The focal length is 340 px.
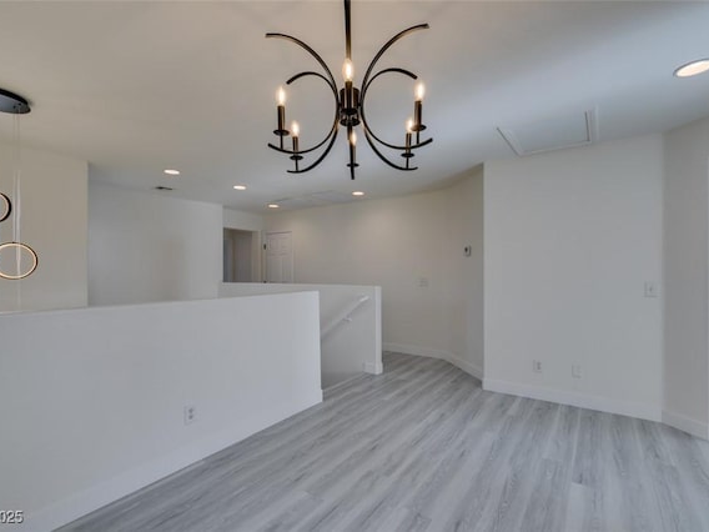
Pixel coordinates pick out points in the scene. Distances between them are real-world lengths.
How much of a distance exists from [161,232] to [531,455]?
18.3ft

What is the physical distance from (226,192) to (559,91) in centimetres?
451

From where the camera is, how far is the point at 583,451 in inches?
99.9

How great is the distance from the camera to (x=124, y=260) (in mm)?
4964

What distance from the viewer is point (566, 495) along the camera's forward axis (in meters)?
2.04

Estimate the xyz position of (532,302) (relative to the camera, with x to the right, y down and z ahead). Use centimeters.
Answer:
(188, 39, 362)

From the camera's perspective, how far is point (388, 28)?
166 cm

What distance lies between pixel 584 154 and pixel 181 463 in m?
4.30

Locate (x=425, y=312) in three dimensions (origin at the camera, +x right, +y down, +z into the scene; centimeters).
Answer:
(112, 74, 541)

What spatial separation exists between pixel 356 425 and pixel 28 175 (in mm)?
3908

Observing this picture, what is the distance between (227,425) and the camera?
8.41 feet

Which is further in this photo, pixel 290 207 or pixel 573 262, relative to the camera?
pixel 290 207

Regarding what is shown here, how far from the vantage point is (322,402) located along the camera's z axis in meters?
3.43

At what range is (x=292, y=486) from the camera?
2087 millimetres

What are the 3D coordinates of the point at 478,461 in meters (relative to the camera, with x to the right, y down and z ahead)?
(0.86, 1.36, 2.38)

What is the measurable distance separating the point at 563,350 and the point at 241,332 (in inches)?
123

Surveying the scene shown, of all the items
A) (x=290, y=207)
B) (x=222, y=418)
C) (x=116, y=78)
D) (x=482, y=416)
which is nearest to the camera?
(x=116, y=78)

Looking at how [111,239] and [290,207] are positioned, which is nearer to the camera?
[111,239]

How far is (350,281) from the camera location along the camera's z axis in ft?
20.5

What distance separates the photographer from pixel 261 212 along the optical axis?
23.7 ft

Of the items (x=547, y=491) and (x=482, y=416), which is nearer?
(x=547, y=491)

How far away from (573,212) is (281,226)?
526cm

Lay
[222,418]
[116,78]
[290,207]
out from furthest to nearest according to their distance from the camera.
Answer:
1. [290,207]
2. [222,418]
3. [116,78]
